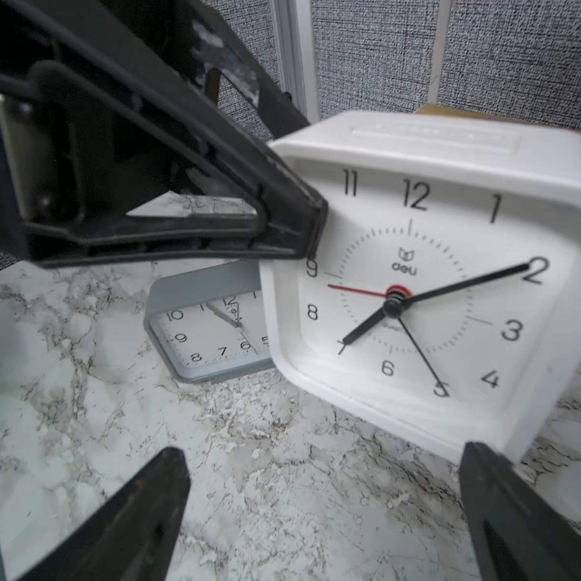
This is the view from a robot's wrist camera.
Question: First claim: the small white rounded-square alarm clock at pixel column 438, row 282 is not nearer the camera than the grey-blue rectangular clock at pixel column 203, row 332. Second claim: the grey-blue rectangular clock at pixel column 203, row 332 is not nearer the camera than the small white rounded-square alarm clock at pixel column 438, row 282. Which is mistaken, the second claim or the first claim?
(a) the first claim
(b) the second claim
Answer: a

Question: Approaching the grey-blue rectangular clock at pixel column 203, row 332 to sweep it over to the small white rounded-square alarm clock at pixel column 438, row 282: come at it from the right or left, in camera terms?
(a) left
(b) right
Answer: a

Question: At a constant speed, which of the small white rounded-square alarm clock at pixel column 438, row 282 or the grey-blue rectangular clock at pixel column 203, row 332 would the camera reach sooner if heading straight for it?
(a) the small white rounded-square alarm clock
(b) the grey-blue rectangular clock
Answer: a

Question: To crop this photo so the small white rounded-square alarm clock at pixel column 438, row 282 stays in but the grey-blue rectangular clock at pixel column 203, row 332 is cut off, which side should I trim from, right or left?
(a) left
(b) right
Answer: a

